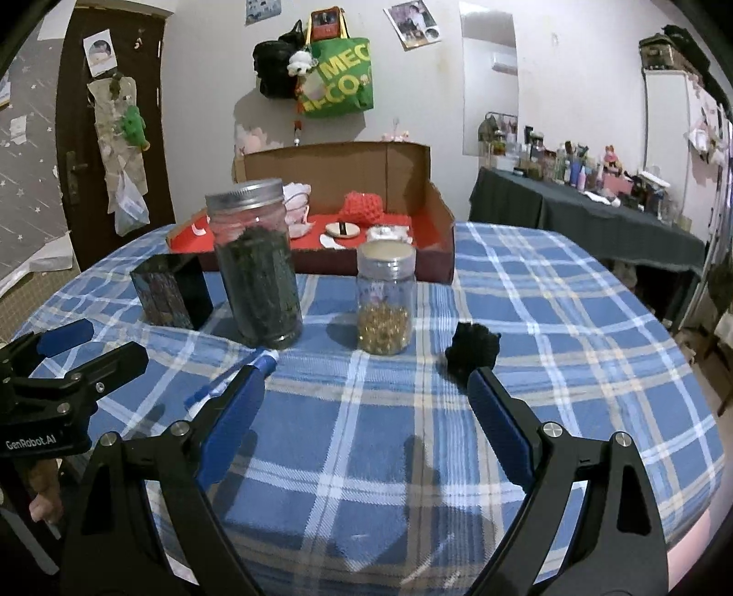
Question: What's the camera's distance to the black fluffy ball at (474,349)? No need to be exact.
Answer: About 169 millimetres

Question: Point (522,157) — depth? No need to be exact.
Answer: About 1070 millimetres

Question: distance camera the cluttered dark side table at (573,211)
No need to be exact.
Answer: About 661 millimetres

